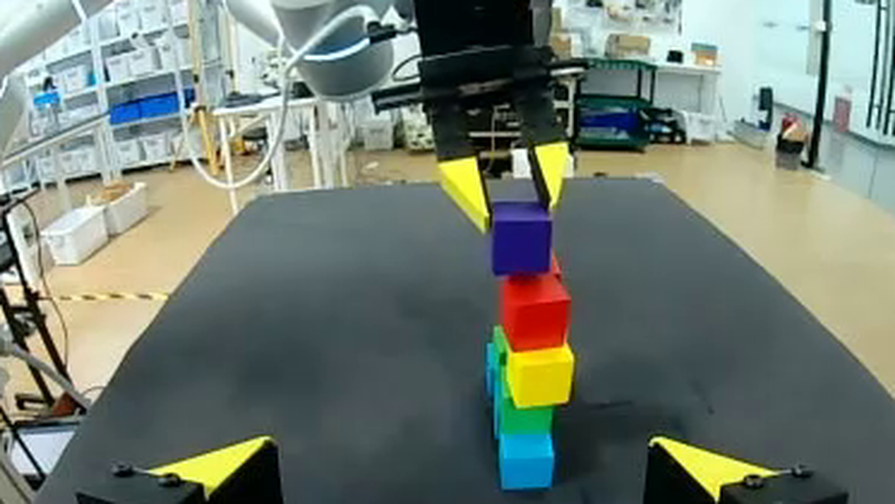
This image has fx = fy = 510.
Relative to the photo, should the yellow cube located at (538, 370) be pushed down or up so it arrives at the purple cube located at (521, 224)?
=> up
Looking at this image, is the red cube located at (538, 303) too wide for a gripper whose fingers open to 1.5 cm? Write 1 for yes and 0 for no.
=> 1
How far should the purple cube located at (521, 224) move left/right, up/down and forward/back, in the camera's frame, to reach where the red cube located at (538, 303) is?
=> 0.9 cm to the right; 4.0 cm down; 0.4 cm forward
